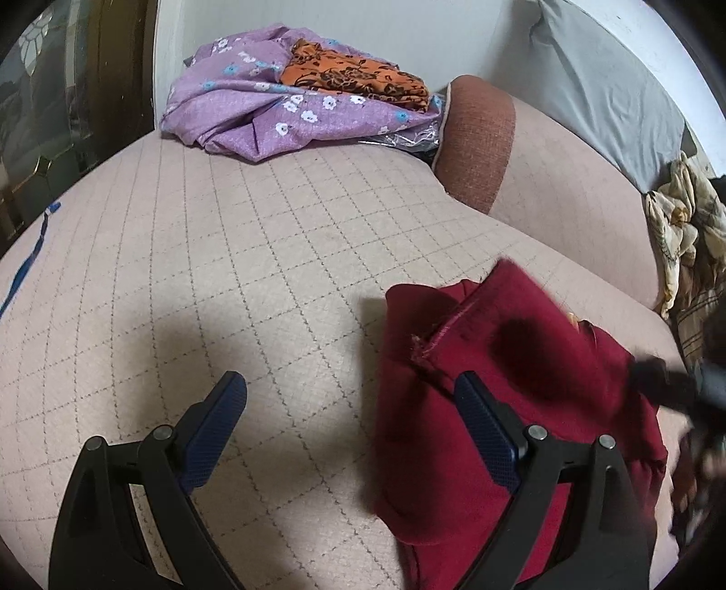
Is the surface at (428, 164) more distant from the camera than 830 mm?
no
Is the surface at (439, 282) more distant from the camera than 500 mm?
no
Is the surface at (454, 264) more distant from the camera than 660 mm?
no
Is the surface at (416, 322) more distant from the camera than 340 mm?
no
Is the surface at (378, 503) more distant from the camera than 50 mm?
yes
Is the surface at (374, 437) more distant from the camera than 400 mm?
no
